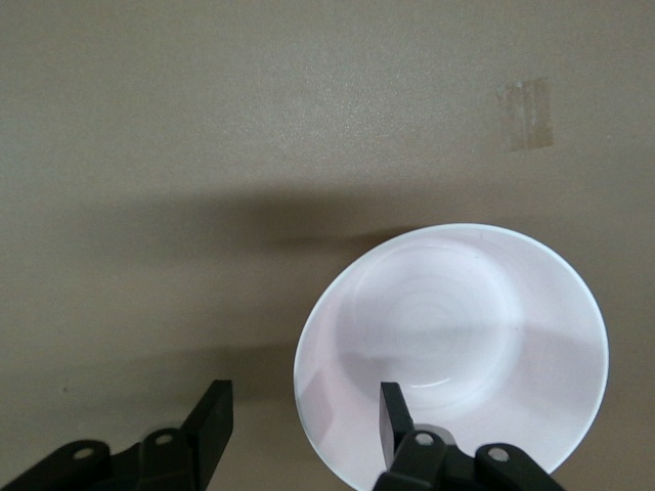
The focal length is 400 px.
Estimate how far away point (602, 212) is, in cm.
18.2
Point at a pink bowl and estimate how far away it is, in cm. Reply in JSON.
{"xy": [461, 339], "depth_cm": 19.1}
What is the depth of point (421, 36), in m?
0.164
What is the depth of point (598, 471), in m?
0.209
